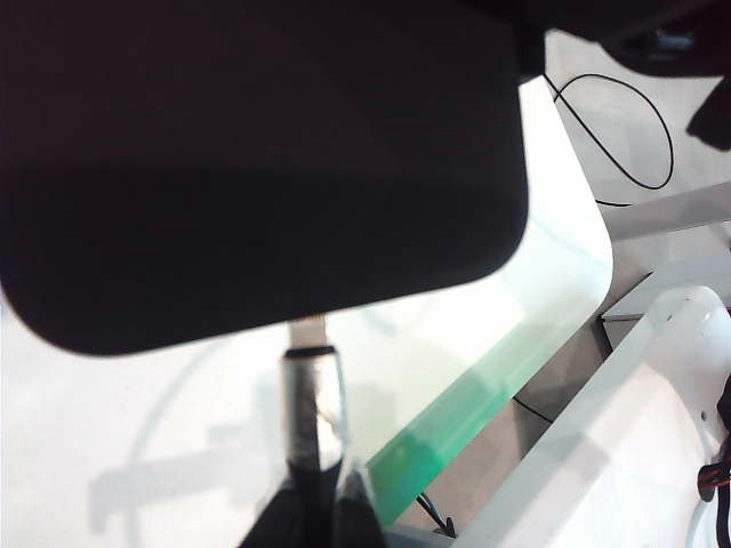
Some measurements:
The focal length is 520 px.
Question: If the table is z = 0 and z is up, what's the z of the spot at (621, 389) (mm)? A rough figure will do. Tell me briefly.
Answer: Its height is 67 mm.

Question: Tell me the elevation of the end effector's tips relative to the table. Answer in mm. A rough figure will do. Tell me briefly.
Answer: The tips are 144 mm up.

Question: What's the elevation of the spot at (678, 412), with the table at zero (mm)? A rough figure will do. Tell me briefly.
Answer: Its height is 77 mm.

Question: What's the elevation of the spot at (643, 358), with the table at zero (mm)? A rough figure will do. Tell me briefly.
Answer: It's 66 mm up.

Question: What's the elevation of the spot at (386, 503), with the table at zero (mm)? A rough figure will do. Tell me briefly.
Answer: It's 0 mm up.

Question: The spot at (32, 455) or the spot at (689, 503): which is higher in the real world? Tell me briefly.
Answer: The spot at (689, 503) is higher.

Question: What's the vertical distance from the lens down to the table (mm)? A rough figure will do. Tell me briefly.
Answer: The camera is at 232 mm.

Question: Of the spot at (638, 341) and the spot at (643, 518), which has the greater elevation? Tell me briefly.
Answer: The spot at (643, 518) is higher.

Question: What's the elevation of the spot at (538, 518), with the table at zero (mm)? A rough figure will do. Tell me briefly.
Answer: It's 73 mm up.

